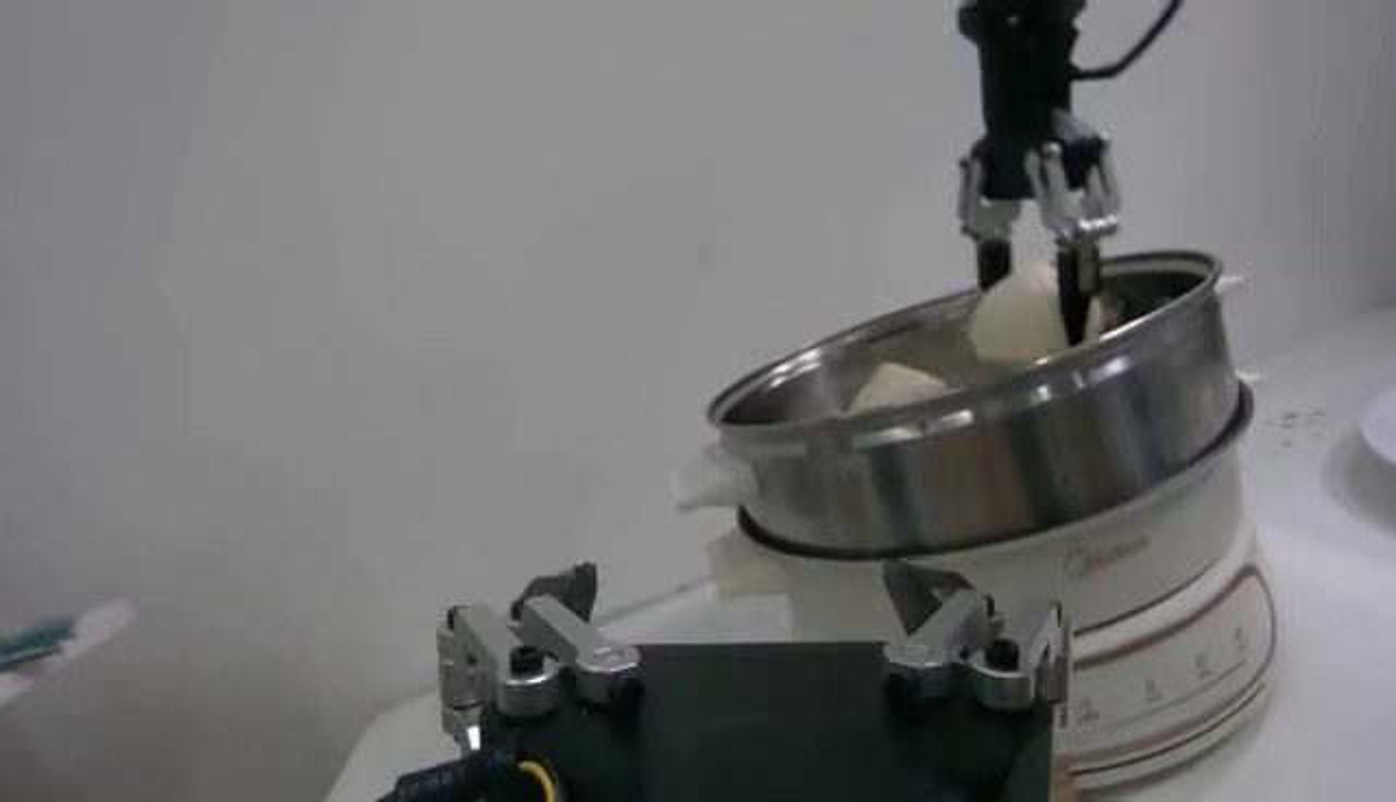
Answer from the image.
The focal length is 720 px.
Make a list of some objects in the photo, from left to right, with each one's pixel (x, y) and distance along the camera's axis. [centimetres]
white plate: [94, 626]; 54.3 cm
stainless steel steamer pot: [1080, 432]; 30.2 cm
white electric cooker: [1165, 596]; 32.6 cm

